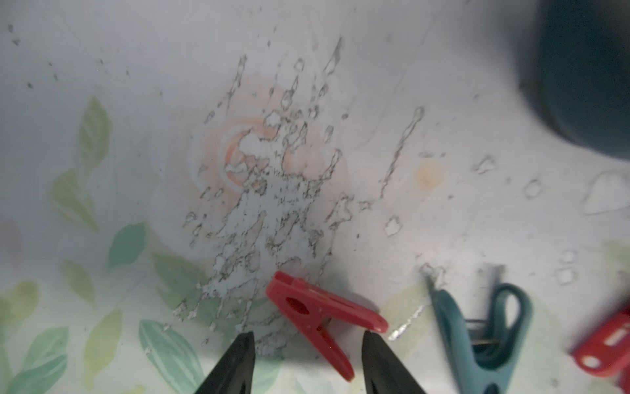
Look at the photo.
Suppose the frame gets spun around a half turn. Would the red clothespin at (x=309, y=305) then be to the left or right of the teal clothespin at (x=482, y=365)? Answer: right
Sweeping the red clothespin at (x=309, y=305) away from the teal clothespin at (x=482, y=365) means moving it which way in the image, left or right? Answer: left
If objects were handed over in order from the top of the image to the bottom, which of the red clothespin at (x=309, y=305) or the teal clothespin at (x=482, y=365) would be handed over first? Answer: the red clothespin
